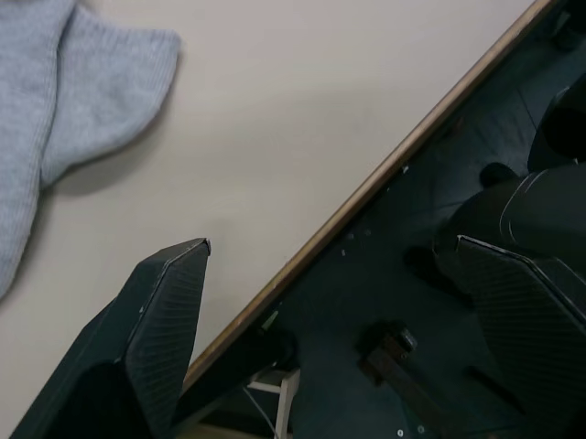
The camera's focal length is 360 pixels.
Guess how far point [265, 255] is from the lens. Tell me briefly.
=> The camera depth at point [265, 255] is 12.6 centimeters.
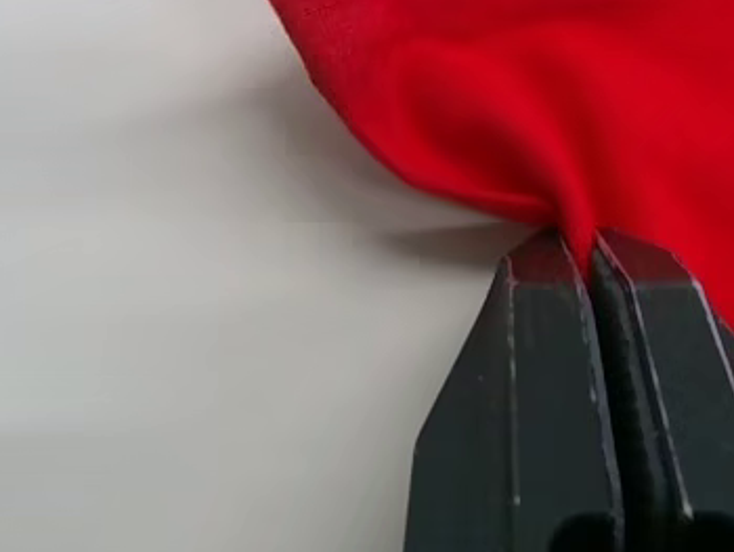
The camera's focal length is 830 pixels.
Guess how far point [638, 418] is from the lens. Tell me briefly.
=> The camera depth at point [638, 418] is 6.2 centimeters.
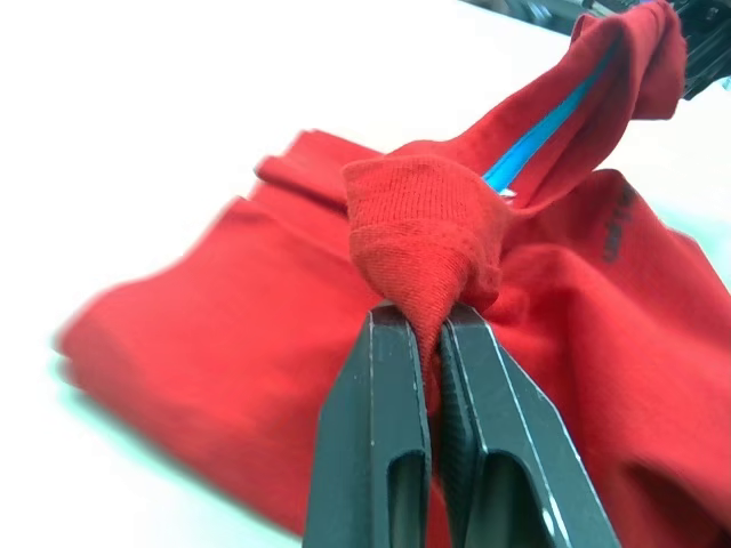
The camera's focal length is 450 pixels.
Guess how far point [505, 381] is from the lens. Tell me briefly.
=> The camera depth at point [505, 381] is 6.6 centimeters.
